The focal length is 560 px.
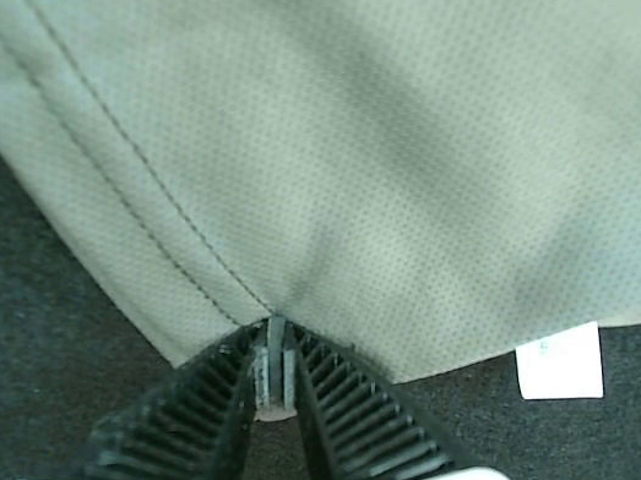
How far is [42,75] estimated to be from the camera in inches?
5.17

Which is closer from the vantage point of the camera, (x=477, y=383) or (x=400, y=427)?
(x=400, y=427)

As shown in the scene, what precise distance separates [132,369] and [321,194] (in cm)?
6.8

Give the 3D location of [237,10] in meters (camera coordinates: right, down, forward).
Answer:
(-0.019, -0.054, 0.131)

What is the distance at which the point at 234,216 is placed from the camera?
142mm

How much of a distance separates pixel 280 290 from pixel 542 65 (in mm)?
87

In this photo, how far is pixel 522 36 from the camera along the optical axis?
0.438 feet

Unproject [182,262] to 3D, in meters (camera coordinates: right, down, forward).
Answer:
(-0.036, 0.006, 0.146)

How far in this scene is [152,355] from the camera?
14.6cm

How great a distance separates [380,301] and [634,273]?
65 millimetres

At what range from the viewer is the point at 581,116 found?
14.1 cm

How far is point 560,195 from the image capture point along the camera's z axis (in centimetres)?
14.5

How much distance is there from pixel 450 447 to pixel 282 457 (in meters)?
0.078

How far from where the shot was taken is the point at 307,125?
5.48 inches

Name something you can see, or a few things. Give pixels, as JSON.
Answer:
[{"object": "white tag", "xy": [559, 360]}]

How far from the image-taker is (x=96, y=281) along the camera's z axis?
0.138 m

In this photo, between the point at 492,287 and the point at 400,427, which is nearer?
the point at 400,427
